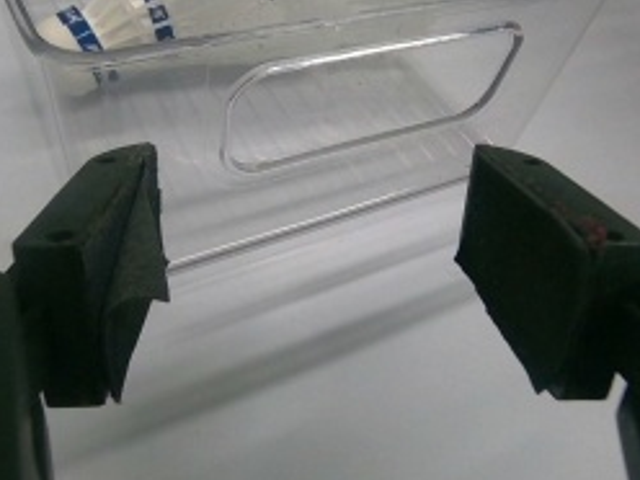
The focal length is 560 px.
[request] How much farther from the camera is the shuttlecocks near (127, 11) than pixel (202, 45)? Use inches.
[reply] 2.9
[request] distance from camera to pixel (326, 130)? Use inches.
[reply] 8.3
[request] How far is the shuttlecocks near (127, 11) away from pixel (499, 205)? Use inches.
[reply] 5.4
[request] Compute the norm of the vector from pixel (241, 365) to pixel (212, 114). Use inches.
[reply] 2.6
[request] How far is pixel (507, 445) from pixel (202, 45)? Use inches.
[reply] 4.9
[request] Please compare pixel (212, 114) and pixel (507, 445) and say which is nearer to the camera.
[reply] pixel (212, 114)
[request] Tell me if pixel (194, 357) is nearer to the camera than 10 inches.
[reply] Yes.
[request] Which would the camera see as farther away: pixel (241, 365) or pixel (499, 205)?
[reply] pixel (241, 365)
